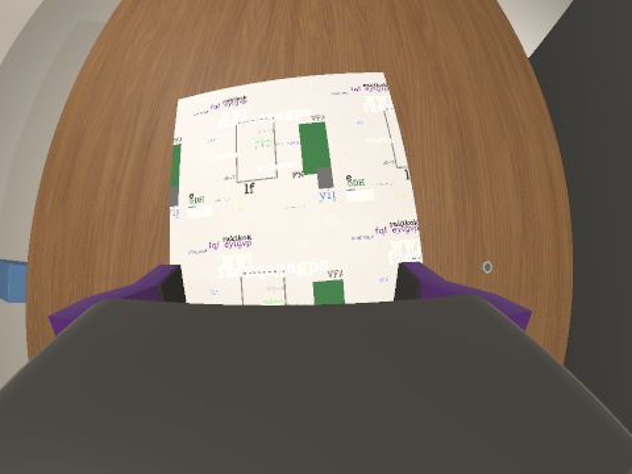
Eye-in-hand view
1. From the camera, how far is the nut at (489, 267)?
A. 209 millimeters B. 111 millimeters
A
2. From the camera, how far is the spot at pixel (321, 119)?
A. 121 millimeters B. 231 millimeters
B
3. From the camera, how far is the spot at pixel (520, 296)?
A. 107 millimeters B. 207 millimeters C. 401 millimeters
B
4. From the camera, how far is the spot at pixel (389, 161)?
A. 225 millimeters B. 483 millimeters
A
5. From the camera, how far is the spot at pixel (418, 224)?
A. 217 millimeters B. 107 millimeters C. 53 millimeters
A
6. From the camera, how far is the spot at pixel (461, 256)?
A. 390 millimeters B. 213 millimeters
B
